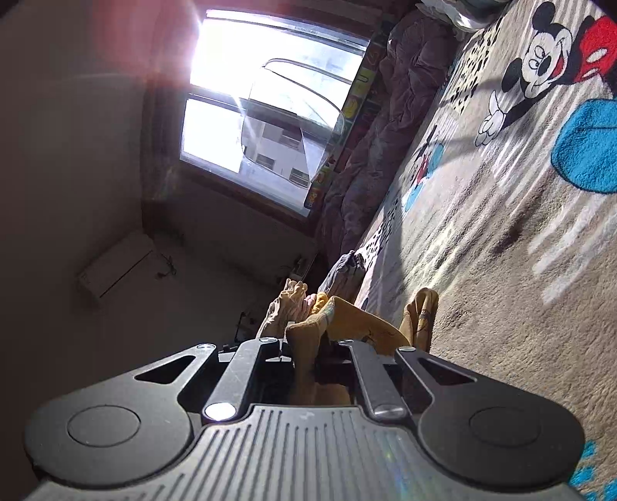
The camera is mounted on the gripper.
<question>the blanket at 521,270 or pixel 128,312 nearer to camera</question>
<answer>The blanket at 521,270</answer>
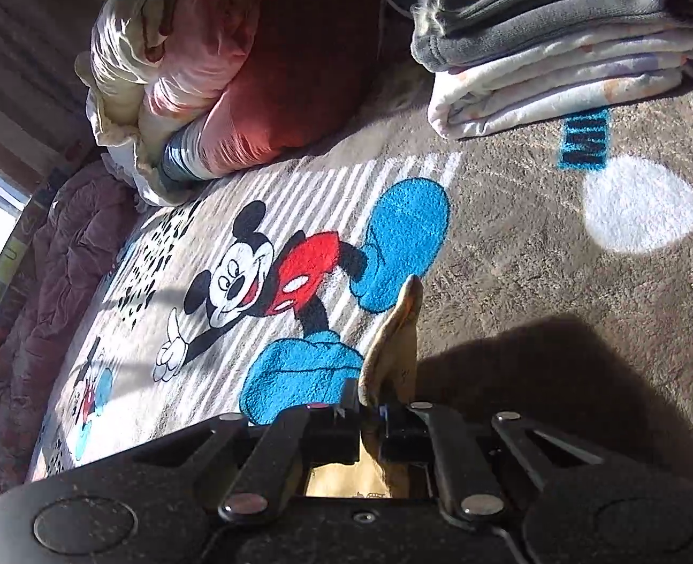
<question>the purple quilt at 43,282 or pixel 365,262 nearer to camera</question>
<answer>Pixel 365,262</answer>
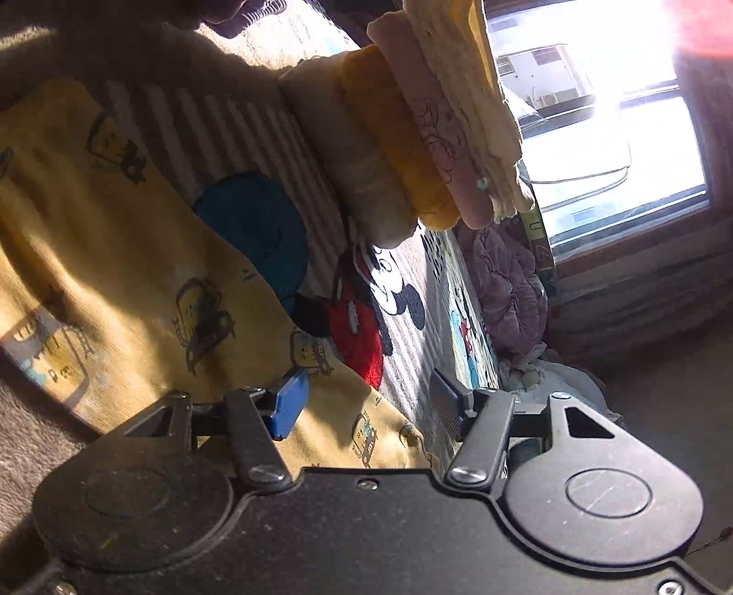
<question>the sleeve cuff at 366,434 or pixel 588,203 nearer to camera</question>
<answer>The sleeve cuff at 366,434</answer>
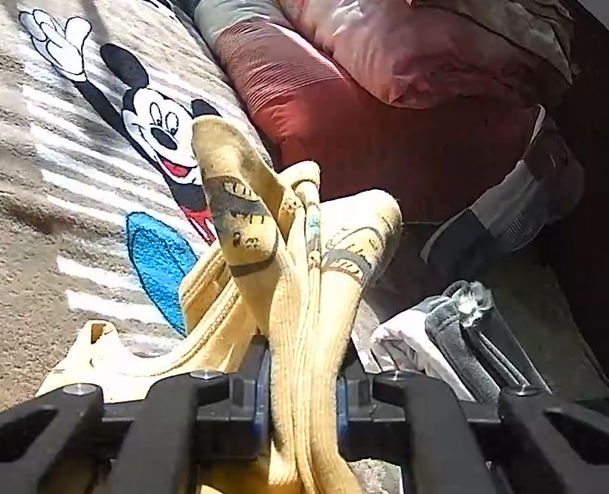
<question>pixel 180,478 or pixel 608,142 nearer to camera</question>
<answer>Pixel 180,478</answer>
